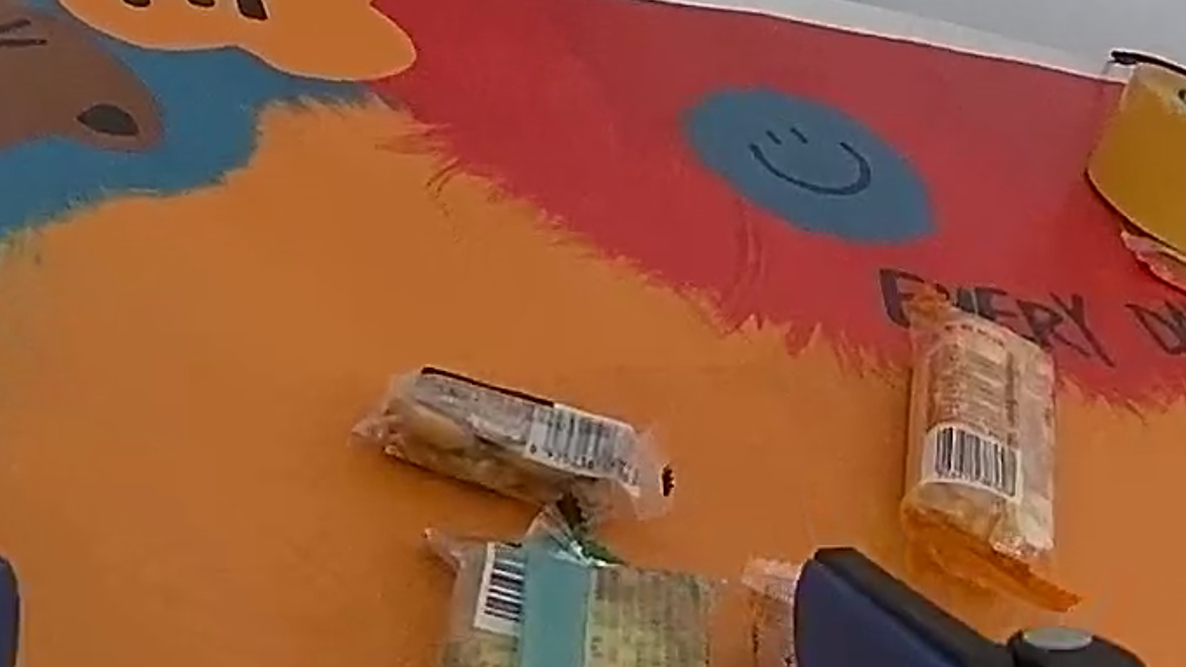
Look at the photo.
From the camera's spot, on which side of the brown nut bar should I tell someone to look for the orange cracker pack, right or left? right
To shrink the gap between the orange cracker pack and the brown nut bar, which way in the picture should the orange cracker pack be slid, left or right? left
